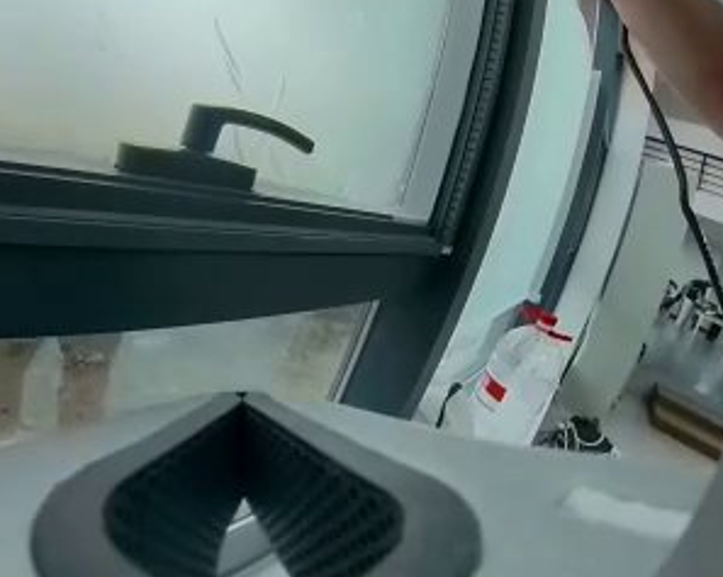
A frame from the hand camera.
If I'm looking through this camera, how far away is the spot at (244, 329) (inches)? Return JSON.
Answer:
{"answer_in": 18.0}
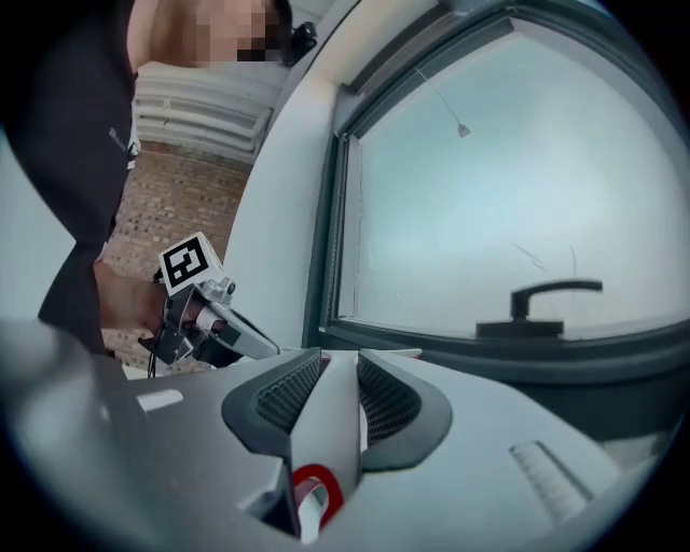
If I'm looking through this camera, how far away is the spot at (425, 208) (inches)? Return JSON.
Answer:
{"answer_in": 13.1}
